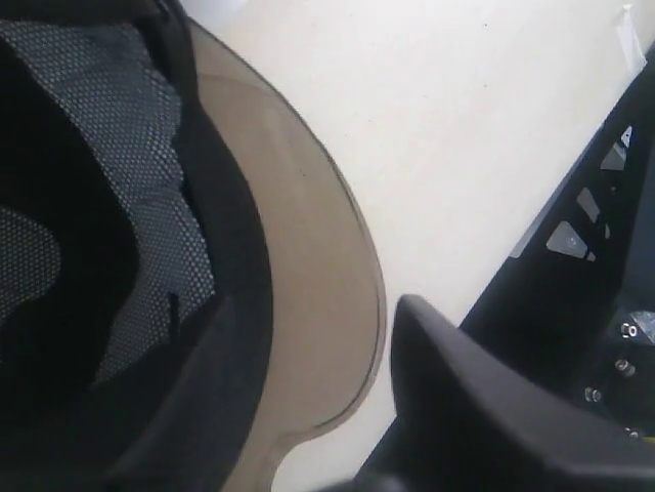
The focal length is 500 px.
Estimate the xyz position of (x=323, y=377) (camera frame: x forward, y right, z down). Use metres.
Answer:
(0.285, -0.001, 0.087)

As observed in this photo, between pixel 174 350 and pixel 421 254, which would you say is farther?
pixel 421 254

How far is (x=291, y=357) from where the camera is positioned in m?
0.278

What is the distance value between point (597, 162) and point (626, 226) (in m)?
0.051

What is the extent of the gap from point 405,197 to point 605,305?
17.0cm

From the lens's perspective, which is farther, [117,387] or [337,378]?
[337,378]

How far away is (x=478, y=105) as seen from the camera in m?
0.347

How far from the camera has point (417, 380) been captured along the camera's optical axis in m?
0.109

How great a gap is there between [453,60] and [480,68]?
2.2 cm

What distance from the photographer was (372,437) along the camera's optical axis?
297mm

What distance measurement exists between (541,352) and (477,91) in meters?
0.182

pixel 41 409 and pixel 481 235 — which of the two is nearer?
pixel 41 409

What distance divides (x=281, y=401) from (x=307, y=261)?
0.077 m

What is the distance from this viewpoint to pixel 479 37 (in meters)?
0.353

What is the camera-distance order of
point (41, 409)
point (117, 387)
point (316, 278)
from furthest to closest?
1. point (316, 278)
2. point (41, 409)
3. point (117, 387)

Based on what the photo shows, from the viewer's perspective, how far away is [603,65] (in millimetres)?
396

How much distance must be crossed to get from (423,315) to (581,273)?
0.988ft

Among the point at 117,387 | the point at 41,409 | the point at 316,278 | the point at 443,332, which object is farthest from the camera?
the point at 316,278

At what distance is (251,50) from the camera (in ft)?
0.951

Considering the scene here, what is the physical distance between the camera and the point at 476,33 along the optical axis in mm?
352

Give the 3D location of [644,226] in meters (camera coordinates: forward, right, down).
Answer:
(0.375, 0.234, 0.002)

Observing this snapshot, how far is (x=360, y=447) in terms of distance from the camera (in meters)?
0.294

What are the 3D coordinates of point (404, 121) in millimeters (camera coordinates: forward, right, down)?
(324, 51, -65)
